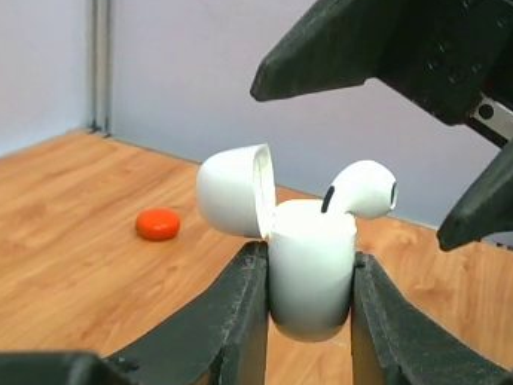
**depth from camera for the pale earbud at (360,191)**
The estimated depth of the pale earbud at (360,191) from the camera is 14.5 centimetres.

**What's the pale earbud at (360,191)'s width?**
In reality, the pale earbud at (360,191) is 1.7 centimetres wide.

